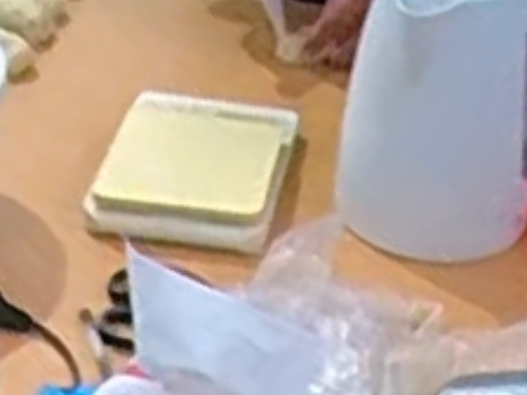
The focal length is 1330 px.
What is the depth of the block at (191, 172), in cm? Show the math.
Edges: (100, 161), (282, 186)
Physical size ~ 13.6 cm
Apparent size = sqrt((282 - 100)**2 + (186 - 161)**2) = 184 px
Depth = focal length * physical size / apparent size = 1330 * 13.6 / 184 = 98.3 cm
